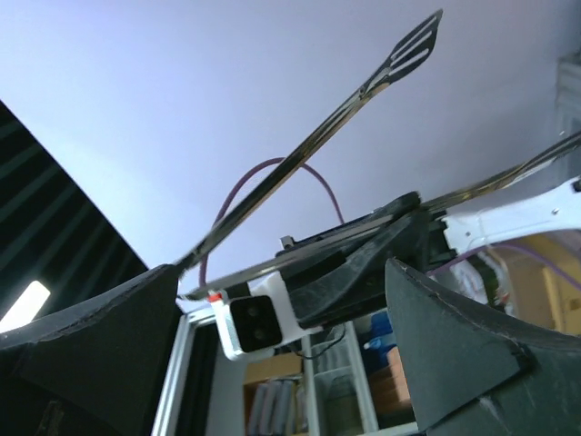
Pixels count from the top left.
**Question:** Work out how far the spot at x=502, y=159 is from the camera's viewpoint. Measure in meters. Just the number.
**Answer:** 0.74

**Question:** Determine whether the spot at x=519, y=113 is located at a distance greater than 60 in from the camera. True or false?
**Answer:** false

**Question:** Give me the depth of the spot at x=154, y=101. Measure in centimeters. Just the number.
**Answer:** 59

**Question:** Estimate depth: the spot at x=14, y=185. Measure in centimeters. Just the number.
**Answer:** 198

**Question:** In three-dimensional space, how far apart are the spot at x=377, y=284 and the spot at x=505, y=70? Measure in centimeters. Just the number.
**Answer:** 59

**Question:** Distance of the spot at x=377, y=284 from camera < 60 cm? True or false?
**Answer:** true

